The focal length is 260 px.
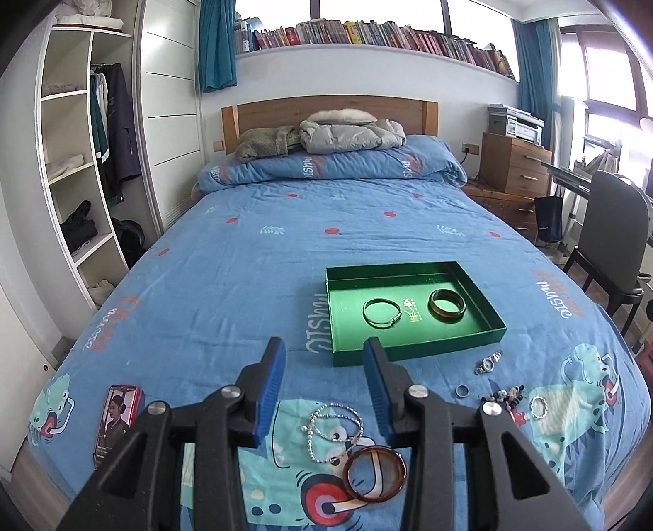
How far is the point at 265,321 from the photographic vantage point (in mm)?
433

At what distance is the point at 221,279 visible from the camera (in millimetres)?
550

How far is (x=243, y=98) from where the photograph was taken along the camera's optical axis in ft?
4.93

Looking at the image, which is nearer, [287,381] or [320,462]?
[320,462]

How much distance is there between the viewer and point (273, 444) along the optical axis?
253 mm

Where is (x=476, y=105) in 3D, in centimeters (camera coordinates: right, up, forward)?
(118.7, 128.4, 147.1)

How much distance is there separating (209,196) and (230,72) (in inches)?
39.10

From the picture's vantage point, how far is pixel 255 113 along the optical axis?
60.37 inches

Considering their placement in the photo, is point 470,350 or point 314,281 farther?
point 314,281

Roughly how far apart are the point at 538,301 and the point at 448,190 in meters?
0.94

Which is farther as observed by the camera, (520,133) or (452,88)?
(452,88)

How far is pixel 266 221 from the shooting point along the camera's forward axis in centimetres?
83.1

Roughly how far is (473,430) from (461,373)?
0.32 m

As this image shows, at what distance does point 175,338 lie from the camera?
0.40 metres

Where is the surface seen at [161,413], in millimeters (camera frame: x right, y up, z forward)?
(-53, -47, 58)

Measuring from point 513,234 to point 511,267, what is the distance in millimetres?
302

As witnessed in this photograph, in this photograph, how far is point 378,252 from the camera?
0.62 m

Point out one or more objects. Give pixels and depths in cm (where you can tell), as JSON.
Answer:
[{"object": "bed", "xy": [253, 262], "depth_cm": 60.5}, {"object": "glossy brown bangle", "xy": [375, 474]}]
